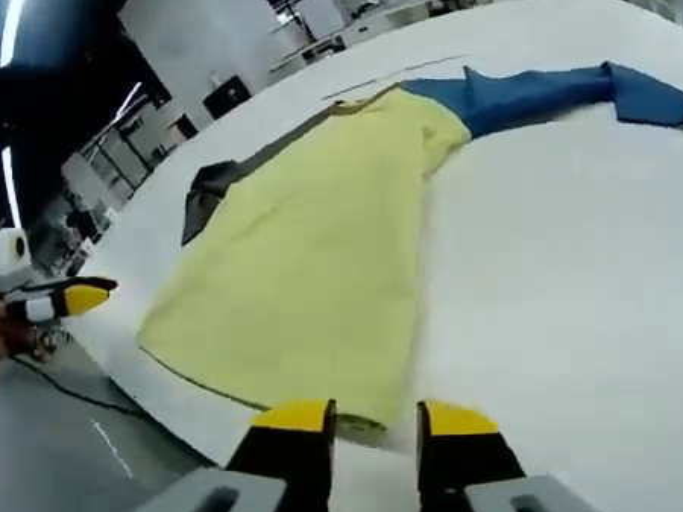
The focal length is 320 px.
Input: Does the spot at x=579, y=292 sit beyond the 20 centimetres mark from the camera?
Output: No
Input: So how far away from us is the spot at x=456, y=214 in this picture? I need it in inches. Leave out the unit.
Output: 7.6
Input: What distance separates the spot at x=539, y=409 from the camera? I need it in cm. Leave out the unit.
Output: 9.9
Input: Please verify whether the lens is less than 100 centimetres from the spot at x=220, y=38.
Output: No
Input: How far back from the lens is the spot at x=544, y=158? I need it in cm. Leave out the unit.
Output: 18.5
